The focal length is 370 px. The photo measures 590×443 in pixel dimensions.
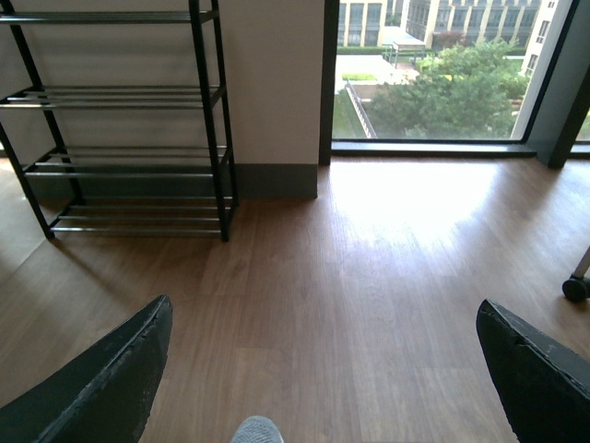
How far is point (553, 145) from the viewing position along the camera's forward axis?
137.4 centimetres

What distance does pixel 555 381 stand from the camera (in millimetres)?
72

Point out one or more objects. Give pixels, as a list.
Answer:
- large window [442, 74]
- shoe rack [120, 120]
- caster wheel [576, 289]

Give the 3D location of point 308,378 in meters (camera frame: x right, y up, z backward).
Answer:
(0.024, -0.271, -0.650)

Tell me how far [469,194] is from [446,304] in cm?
56.4

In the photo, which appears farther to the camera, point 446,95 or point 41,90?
point 446,95

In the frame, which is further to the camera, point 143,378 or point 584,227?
point 584,227

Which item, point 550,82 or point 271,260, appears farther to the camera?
point 550,82

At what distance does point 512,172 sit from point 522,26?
51.0cm

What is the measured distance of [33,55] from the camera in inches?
35.48

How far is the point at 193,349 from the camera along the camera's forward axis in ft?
2.303

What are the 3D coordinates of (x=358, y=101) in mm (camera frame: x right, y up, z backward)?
(247, 486, -1437)

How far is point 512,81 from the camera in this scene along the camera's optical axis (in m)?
1.384

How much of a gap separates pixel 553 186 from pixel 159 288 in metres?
1.322

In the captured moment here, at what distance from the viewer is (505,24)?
1.282 m

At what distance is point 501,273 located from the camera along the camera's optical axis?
0.881 m

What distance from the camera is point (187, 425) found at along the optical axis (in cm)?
58.4

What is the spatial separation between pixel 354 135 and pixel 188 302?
1006 mm
